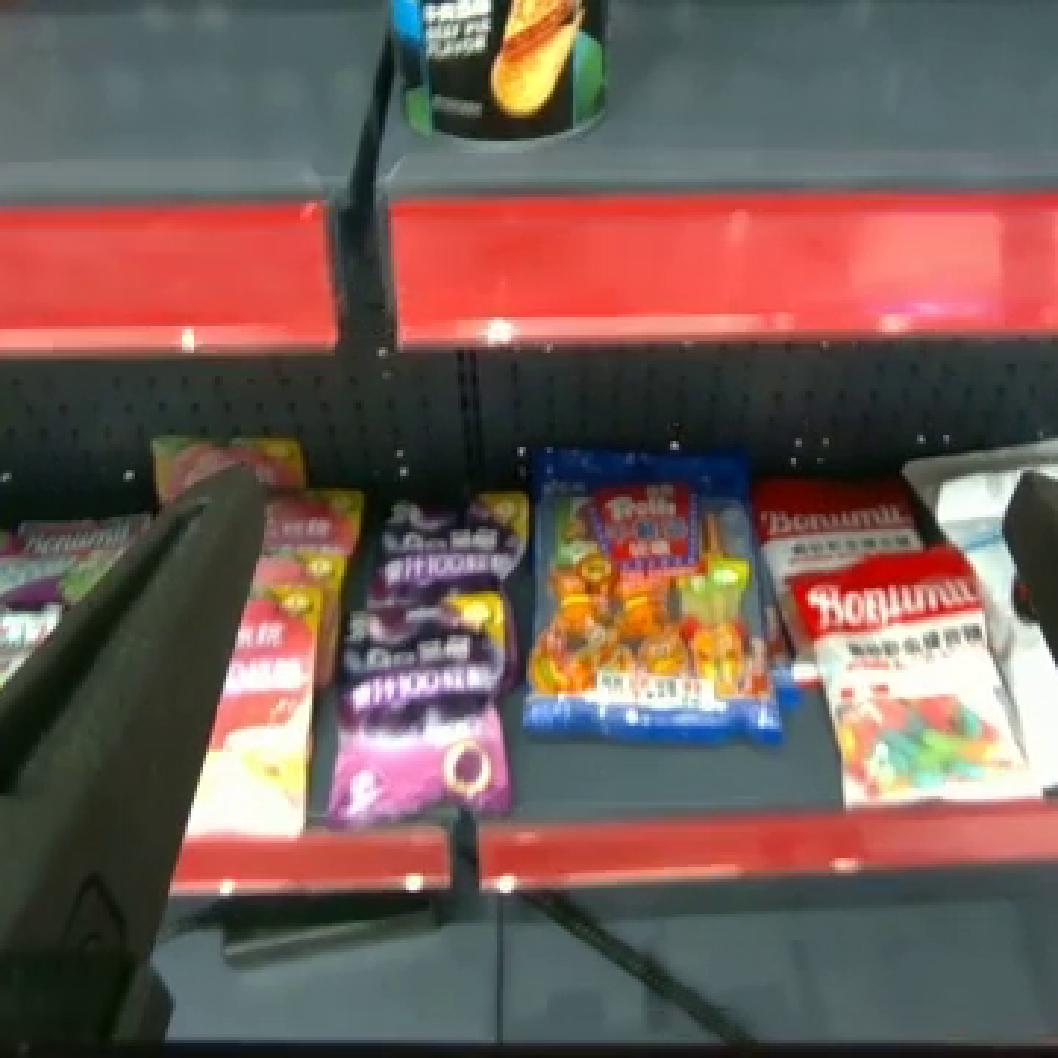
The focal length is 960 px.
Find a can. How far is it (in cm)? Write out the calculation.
Location: (501, 60)
Opposite edges: (401, 70), (603, 70)
Span in pixels = 603 - 401 = 202 px
Actual span ≈ 5.9 cm
Distance from the camera = focal length · actual span / span in pixels = 960 · 5.9 / 202 = 28.0 cm
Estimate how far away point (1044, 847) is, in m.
0.59
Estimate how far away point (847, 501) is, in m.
0.71
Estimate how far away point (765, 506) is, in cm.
72.1
